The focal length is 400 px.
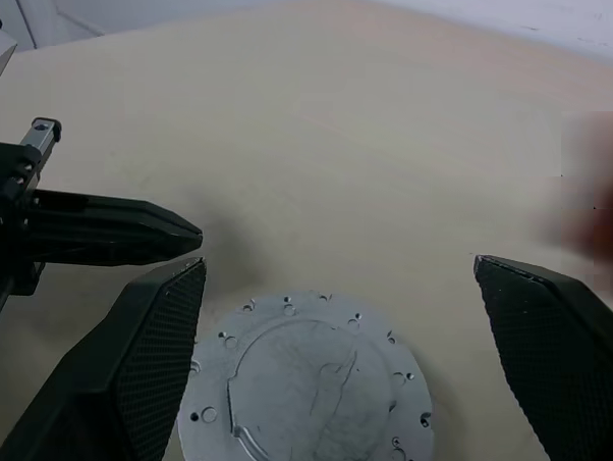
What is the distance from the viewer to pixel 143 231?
0.178 m

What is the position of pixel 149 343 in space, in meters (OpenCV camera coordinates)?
(-0.026, 0.019, 0.067)

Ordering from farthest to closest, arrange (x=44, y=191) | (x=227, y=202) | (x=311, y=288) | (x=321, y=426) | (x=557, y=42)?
(x=557, y=42) → (x=227, y=202) → (x=311, y=288) → (x=44, y=191) → (x=321, y=426)

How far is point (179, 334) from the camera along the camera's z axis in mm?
83

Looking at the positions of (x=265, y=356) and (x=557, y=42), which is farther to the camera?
(x=557, y=42)

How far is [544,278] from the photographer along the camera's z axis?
78mm

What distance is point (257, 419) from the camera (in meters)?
0.140

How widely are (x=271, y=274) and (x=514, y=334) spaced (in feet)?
0.524

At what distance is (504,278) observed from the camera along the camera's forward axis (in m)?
0.091

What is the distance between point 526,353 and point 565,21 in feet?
2.068

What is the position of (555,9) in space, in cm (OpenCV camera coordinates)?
(33.5, -29.7, 54.3)

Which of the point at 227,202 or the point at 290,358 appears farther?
the point at 227,202

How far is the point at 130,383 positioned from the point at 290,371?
100 mm

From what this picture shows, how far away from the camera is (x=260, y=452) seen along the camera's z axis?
0.134 meters

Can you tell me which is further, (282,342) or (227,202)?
(227,202)

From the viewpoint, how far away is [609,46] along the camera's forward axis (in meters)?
0.522

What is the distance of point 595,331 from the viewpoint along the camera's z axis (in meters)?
0.065

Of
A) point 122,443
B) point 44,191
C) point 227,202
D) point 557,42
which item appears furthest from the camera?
point 557,42

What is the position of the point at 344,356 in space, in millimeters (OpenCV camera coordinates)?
(15, 50, 160)

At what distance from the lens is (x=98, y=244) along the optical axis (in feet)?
0.558

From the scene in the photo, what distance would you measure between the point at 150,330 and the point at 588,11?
669 mm

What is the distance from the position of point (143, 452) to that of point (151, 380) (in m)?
0.011

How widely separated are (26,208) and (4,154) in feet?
0.081
